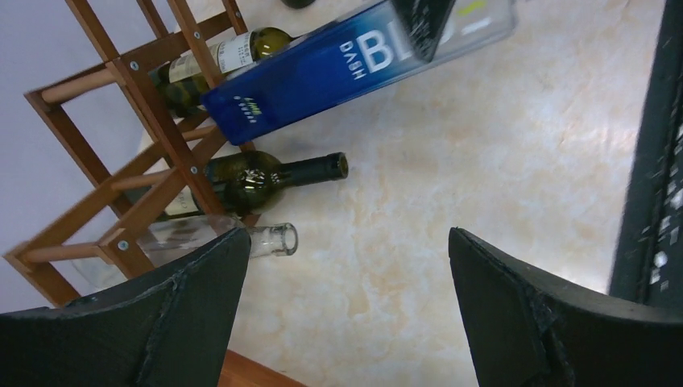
Looking at the gripper, you'd find the wine rack near [124, 68] off to the left in this shot.
To avoid the wine bottle near [250, 177], the gripper should sidestep right.
The wine rack near [124, 68], when compared with the blue bottle near [349, 58] in the photo, sits on the left.
The way the wine rack near [124, 68] must go, vertically in the frame, to land at the wine bottle near [250, 177] is down.
Vertical direction of the wine bottle near [250, 177] from the blue bottle near [349, 58] in the frame: down
